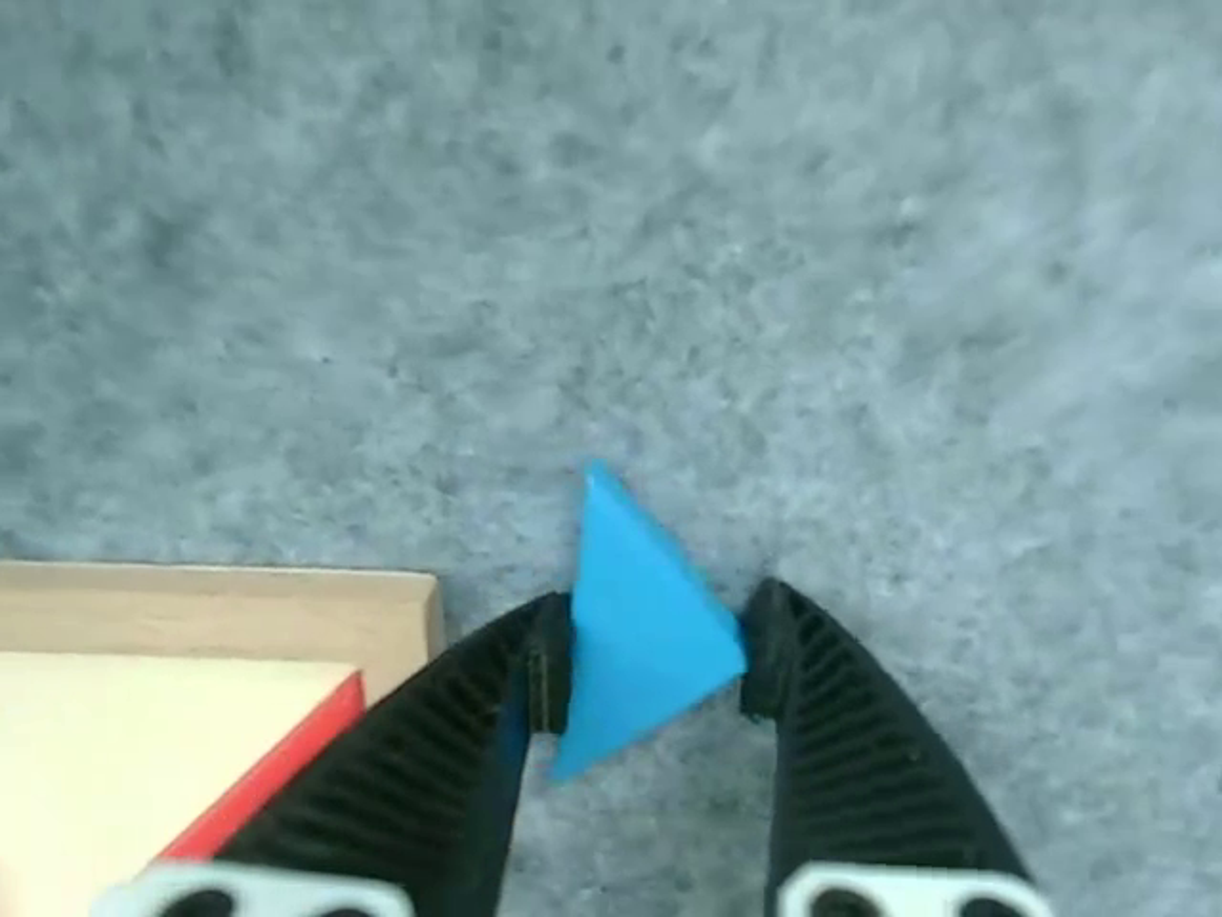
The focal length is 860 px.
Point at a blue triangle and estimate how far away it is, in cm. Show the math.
Location: (642, 619)
Edges: (572, 620), (740, 639)
Size in the image = √((740 - 572)² + (639 - 620)²) = 169 px
Real size ≈ 2.2 cm
Distance = focal length × real size / size in the image = 860 × 2.2 / 169 = 11.2 cm
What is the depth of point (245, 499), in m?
0.111
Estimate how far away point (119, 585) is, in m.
0.112
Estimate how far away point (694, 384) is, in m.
0.103
